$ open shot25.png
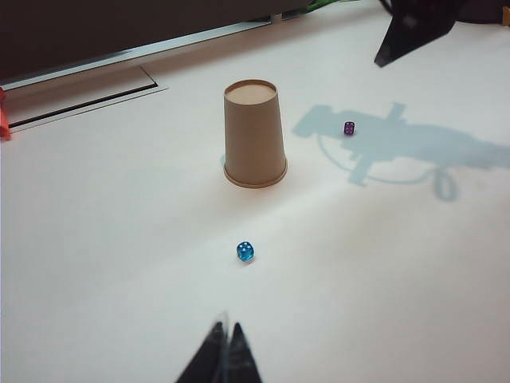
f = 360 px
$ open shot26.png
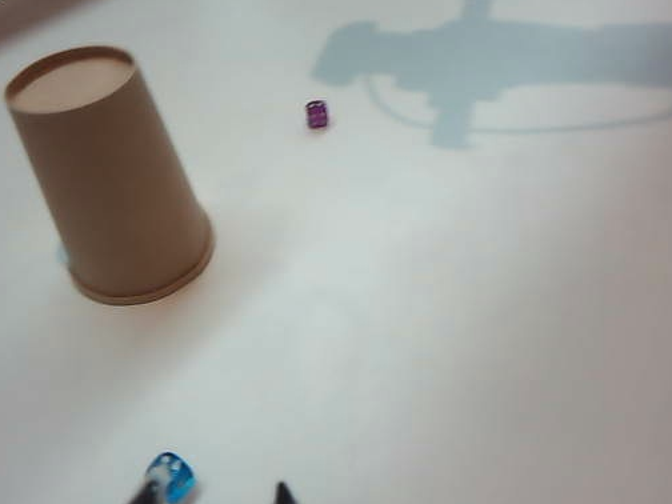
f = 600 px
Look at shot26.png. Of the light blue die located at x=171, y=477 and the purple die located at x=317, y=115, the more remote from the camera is the purple die.
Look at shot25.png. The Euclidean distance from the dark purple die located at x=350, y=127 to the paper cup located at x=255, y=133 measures 15.5 centimeters.
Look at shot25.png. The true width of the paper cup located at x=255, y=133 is 5.9 centimeters.
